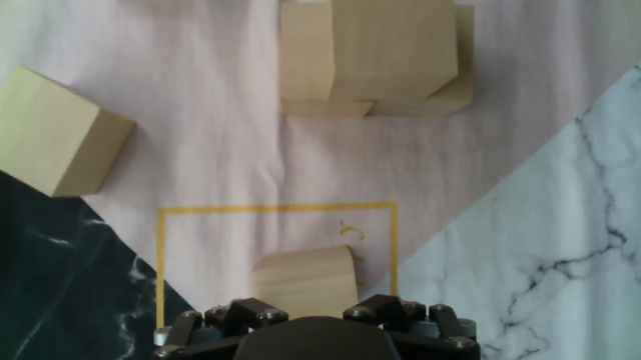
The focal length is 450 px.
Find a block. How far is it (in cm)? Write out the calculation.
Location: (63, 136)
Opposite edges: (29, 184), (75, 94)
Span in the image = √((75 - 29)² + (184 - 94)²) = 101 px
Real span ≈ 5.9 cm
Distance from the camera = focal length · real span / span in the image = 450 · 5.9 / 101 = 26.3 cm
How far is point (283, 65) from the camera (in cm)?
27.2
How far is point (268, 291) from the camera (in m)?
0.27
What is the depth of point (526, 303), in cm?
32.8
